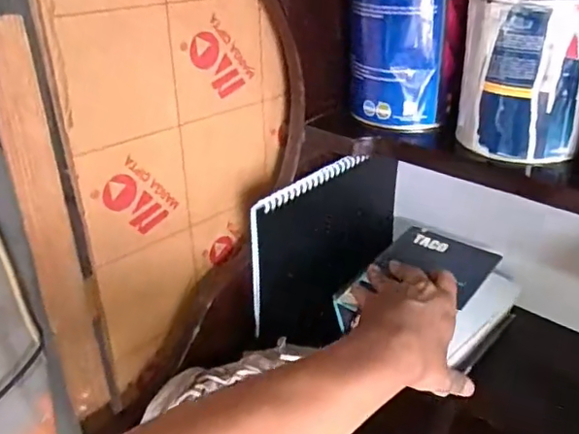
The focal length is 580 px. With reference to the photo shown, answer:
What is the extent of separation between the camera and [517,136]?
452mm

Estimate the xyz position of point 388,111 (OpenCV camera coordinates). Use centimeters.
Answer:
(9.1, -9.7, 52.6)

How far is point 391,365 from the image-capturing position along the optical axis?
0.429 meters

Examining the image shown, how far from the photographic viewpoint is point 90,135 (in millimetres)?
446

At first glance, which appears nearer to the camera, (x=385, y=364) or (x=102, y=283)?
(x=385, y=364)

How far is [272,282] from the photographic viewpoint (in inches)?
22.19

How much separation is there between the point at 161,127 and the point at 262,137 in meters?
0.120

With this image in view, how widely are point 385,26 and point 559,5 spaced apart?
151 mm

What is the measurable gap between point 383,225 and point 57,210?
0.352 metres

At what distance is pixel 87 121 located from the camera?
441 millimetres

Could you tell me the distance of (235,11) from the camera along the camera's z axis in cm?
50.3

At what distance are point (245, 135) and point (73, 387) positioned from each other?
0.907 feet

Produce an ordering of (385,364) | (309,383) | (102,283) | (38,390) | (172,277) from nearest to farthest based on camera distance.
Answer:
(309,383) < (385,364) < (102,283) < (172,277) < (38,390)

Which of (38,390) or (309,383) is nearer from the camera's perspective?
(309,383)

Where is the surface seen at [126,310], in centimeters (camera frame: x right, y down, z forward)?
(-14.6, 8.4, 52.1)

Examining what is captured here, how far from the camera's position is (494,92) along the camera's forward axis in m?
0.446

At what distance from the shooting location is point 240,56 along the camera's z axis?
52.4 centimetres

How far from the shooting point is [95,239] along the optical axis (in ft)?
1.551

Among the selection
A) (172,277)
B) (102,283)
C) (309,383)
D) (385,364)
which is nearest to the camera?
(309,383)

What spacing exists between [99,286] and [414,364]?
0.877ft

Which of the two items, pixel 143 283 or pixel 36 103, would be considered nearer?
pixel 36 103

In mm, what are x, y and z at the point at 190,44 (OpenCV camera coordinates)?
(-82, -144, 481)

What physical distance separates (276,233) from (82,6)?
253 mm
